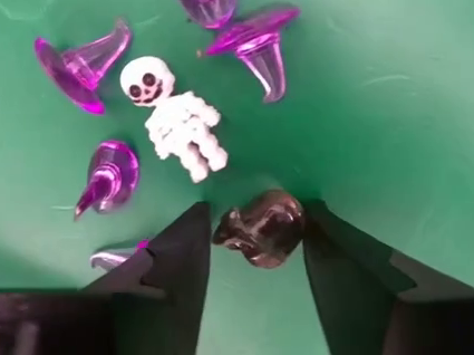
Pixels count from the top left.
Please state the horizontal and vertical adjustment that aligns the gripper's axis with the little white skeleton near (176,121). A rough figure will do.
23 mm to the left, 31 mm up

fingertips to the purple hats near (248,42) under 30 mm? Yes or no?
No

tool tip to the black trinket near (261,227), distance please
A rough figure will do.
14 mm

